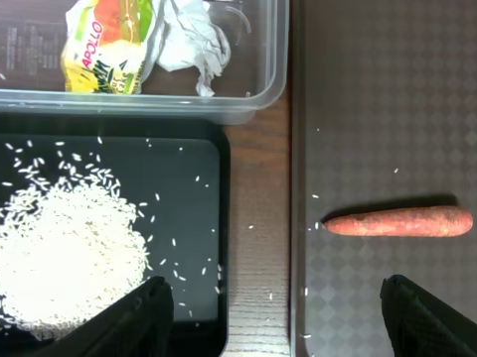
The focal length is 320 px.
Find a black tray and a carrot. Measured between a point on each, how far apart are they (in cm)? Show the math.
Black tray: at (158, 169), depth: about 27.2 cm
Carrot: at (443, 221), depth: about 27.2 cm
Offset across the image: about 24.5 cm
Depth offset = 27.2 - 27.2 = 0.0 cm
Total distance = sqrt(offset across the image^2 + depth offset^2) = sqrt(24.5^2 + 0.0^2) = 24.5 cm
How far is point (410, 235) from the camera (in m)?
0.28
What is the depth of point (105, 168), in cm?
26.7
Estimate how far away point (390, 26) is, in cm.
30.1
